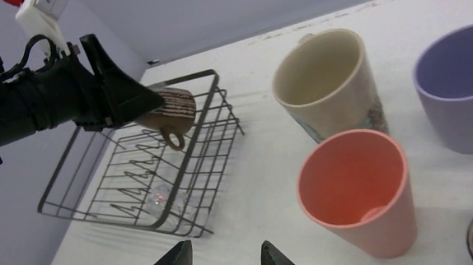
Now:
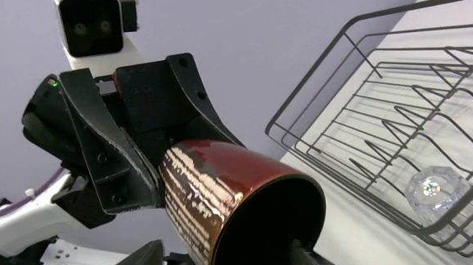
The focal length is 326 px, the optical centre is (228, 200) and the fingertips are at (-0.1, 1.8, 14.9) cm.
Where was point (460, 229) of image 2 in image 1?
[180, 216]
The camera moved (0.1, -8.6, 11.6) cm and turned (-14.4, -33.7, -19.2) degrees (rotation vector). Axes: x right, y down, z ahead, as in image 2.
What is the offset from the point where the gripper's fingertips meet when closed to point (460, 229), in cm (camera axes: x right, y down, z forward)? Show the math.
In image 1: (180, 216)
Lens distortion: small
Without the rotation = (180, 216) rotated by (14.4, 33.7, 19.2) degrees = (393, 147)
Parallax in y = 147 − 229 = -82 px
Pixels from centre = 147 − 200 = -53 px
Depth = (focal length × move down − pixels from centre × move ahead) ÷ parallax = (326 × (-8.6) − (-53) × 11.6) ÷ (-82) = (-2803.6 − (-614.8)) ÷ (-82) = -2188.8 ÷ (-82) = 26.7 cm
Right of the camera ≈ 19.4 cm
Down from the camera ≈ 2.4 cm
Offset = (right, down, depth) − fingertips = (19.4, 2.4, 26.7) − (-0.1, 1.8, 14.9) = (19.5, 0.6, 11.8) cm
Between the fingers? no
